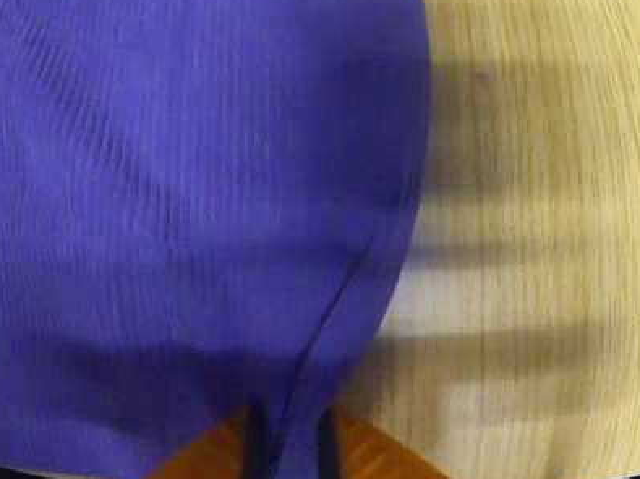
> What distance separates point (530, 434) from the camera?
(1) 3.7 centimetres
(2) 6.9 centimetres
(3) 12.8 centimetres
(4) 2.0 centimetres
(3) 12.8 centimetres
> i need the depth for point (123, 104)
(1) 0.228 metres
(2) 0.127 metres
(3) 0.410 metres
(2) 0.127 metres
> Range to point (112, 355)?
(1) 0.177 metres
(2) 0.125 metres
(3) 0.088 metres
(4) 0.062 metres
(2) 0.125 metres
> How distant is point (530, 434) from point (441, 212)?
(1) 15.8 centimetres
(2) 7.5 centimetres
(2) 7.5 centimetres
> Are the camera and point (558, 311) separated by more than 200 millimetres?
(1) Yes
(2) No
(2) No
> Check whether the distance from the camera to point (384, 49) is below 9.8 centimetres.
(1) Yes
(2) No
(2) No
